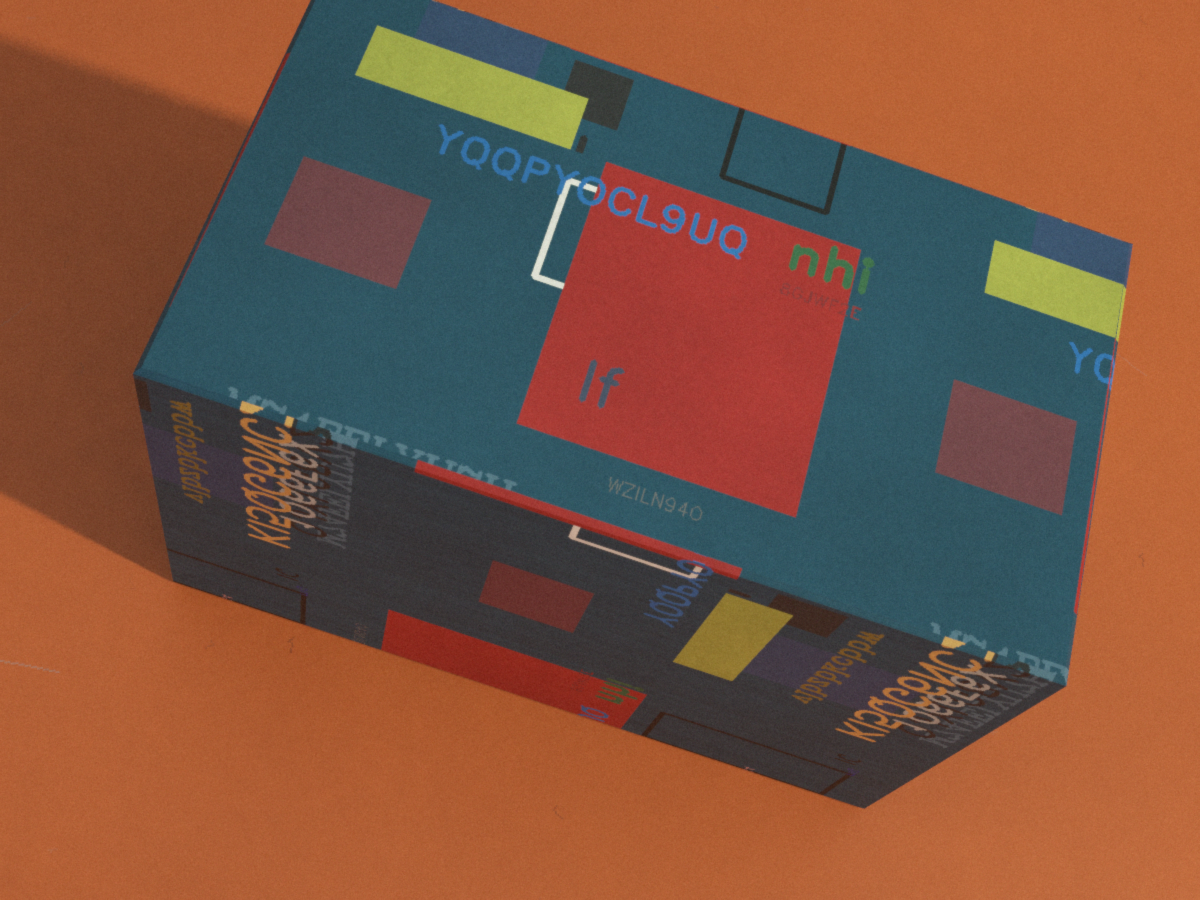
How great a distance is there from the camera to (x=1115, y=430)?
29.9cm

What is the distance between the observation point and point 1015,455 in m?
0.20

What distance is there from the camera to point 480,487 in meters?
0.19

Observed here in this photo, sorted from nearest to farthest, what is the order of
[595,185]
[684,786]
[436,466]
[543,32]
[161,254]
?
[436,466]
[595,185]
[684,786]
[161,254]
[543,32]

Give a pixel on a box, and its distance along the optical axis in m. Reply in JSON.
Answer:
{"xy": [634, 402], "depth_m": 0.196}

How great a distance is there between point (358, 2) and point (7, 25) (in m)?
0.11

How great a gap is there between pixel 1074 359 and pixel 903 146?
0.385 feet

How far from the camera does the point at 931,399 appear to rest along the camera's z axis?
0.669ft

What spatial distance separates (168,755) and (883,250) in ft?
0.43

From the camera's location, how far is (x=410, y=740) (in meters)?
0.25

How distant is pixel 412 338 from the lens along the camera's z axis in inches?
7.64

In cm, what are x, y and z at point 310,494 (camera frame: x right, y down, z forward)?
(-3.8, 0.6, 20.5)

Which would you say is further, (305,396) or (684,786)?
(684,786)

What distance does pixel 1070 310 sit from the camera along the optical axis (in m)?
0.21

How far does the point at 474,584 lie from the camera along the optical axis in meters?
0.22

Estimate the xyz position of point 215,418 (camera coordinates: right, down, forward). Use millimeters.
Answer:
(-47, -4, 191)

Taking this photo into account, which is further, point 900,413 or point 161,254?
point 161,254

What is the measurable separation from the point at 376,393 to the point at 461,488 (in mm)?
15
